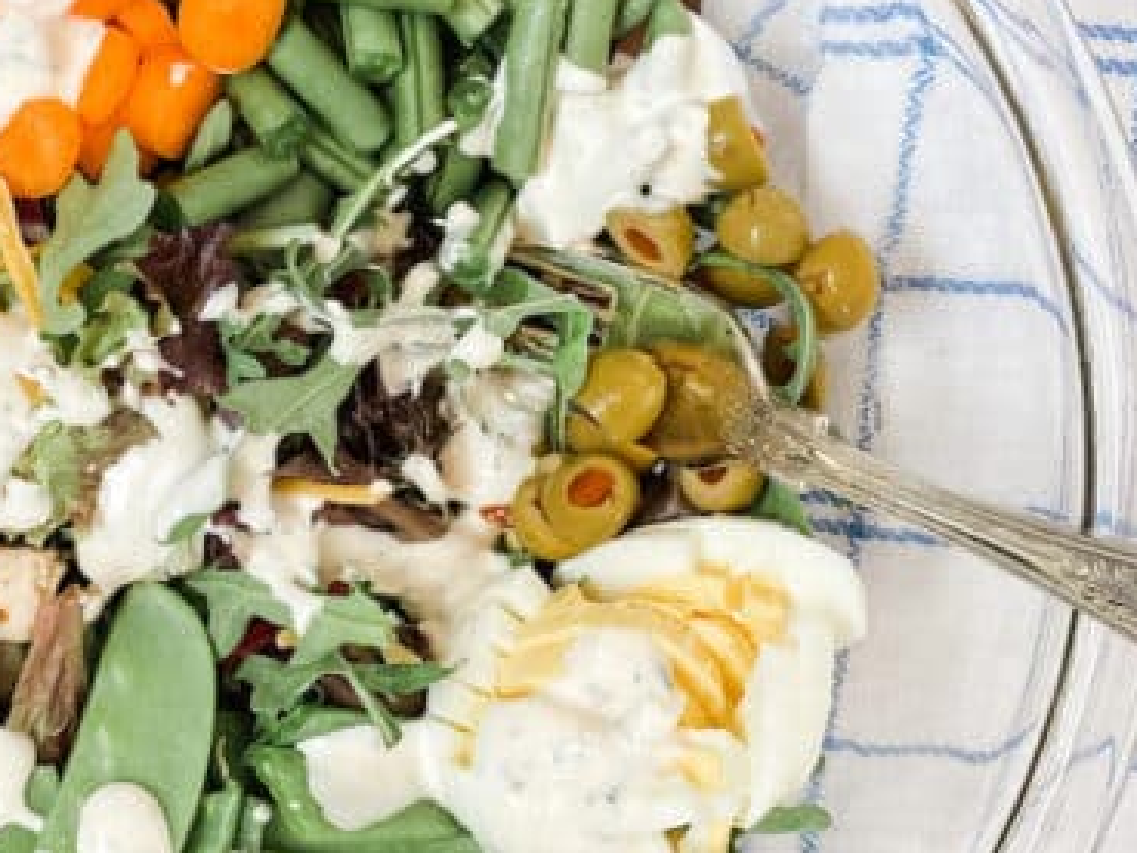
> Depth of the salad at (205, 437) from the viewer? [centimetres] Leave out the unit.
48.7
